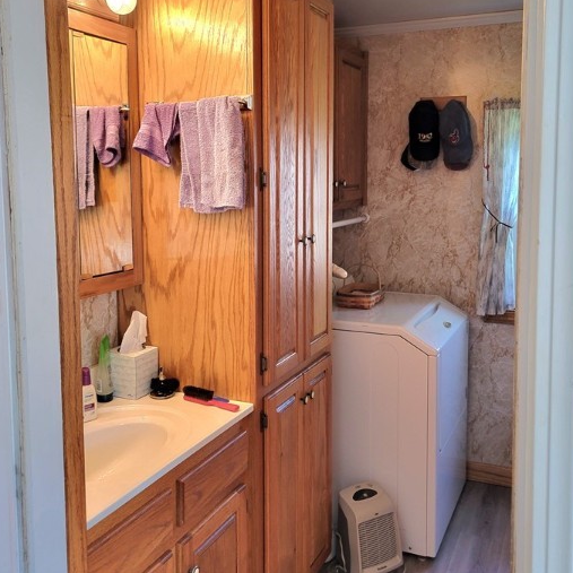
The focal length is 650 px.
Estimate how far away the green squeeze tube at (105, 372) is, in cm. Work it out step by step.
Edges: (102, 337), (105, 402)
True span ≈ 19.6 cm
Apparent span = √((105 - 102)² + (402 - 337)²) = 65 px
Distance from the camera = focal length × true span / apparent span = 650 × 19.6 / 65 = 196.0 cm
